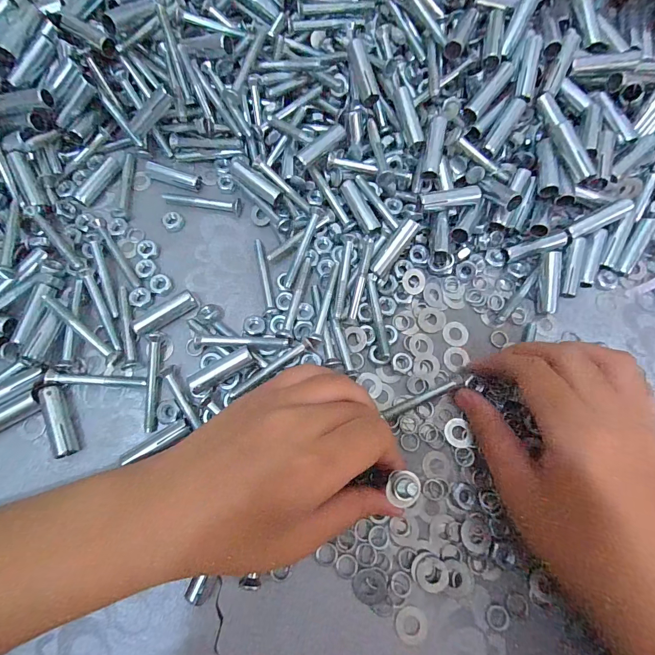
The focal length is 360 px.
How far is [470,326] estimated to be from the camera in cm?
23.9

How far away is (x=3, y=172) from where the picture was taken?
0.741ft

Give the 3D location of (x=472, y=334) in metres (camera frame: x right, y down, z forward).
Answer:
(0.094, 0.005, 0.238)

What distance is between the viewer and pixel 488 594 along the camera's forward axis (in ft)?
0.639

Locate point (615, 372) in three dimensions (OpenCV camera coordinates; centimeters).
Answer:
(13.8, 2.1, 17.9)

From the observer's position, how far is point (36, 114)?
0.746ft

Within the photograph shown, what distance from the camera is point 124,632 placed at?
17.6 cm

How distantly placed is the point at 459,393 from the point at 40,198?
299mm

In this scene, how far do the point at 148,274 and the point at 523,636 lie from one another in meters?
0.294

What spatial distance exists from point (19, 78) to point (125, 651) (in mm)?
344

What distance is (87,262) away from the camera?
0.224 metres

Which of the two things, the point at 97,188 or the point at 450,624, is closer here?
the point at 450,624

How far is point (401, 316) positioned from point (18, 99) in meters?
0.289

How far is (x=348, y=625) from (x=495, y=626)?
0.251 feet

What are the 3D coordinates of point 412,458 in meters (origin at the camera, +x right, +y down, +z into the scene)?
(0.049, 0.076, 0.212)

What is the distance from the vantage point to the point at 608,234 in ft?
0.814

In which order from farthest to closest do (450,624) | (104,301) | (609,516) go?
(104,301) > (450,624) > (609,516)

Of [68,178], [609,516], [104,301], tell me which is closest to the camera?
[609,516]

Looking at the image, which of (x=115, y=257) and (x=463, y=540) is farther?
(x=115, y=257)

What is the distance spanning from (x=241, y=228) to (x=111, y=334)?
0.109 metres

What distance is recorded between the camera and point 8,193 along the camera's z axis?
225 mm

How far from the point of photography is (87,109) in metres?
0.240
